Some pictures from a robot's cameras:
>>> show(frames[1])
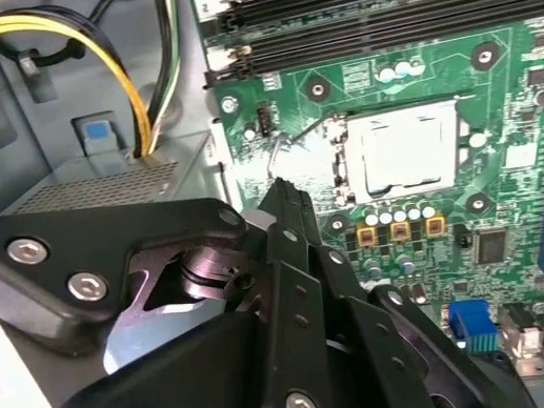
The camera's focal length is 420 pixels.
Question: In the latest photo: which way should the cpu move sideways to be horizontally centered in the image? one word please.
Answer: Left.

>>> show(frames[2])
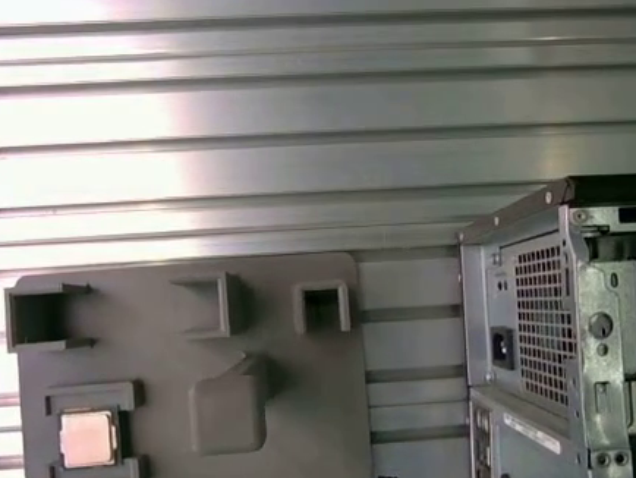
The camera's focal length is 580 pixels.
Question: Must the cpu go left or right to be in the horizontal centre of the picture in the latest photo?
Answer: Right.

